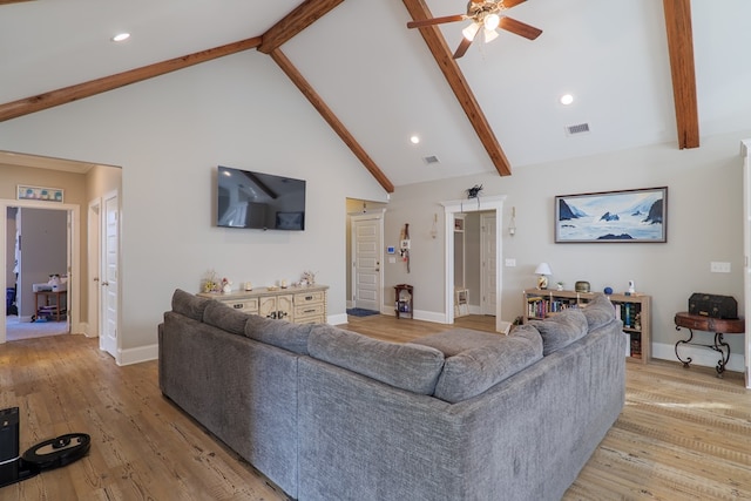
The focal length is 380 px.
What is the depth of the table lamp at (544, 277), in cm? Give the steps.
Edges: (541, 262), (546, 289)
Physical size ≈ 39.1 cm
Apparent size = √((546 - 541)² + (289 - 262)²) = 27 px
Depth = focal length · physical size / apparent size = 380 · 39.1 / 27 = 550.3 cm
